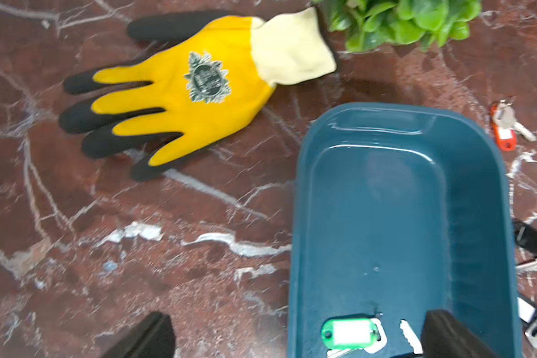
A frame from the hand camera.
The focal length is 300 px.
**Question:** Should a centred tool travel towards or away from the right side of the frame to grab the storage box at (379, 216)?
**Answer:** towards

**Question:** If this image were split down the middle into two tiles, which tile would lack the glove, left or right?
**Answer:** right

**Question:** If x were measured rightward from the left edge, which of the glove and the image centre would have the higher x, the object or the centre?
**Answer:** the centre

